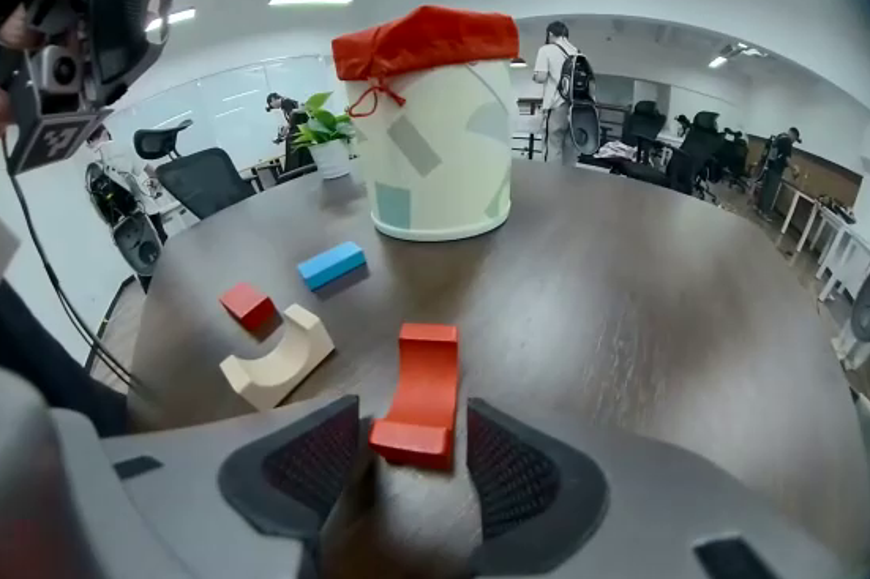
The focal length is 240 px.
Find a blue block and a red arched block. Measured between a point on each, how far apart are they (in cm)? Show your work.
Blue block: at (346, 256), depth: about 21.5 cm
Red arched block: at (416, 431), depth: about 10.1 cm
Offset in the image plane: about 11.5 cm
Depth offset = 21.5 - 10.1 = 11.4 cm
Straight-line distance = sqrt(offset in the image plane^2 + depth offset^2) = sqrt(11.5^2 + 11.4^2) = 16.2 cm
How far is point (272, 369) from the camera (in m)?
0.128
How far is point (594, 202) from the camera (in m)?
0.294
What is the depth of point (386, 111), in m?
0.172
